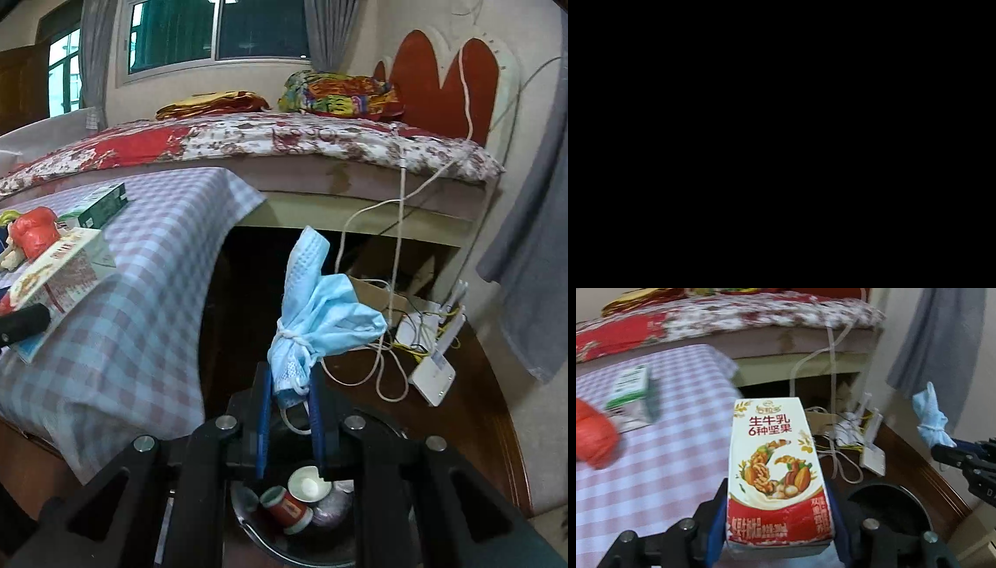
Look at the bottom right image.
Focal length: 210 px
**Estimate how far from the lens the milk carton @ (776, 470) is.
(a) 0.290m (b) 0.113m (c) 0.070m (d) 0.181m**
b

**Planning a pinch grasp on the milk carton @ (776, 470): how wide is it?
(a) 0.023m (b) 0.010m (c) 0.109m (d) 0.050m**
d

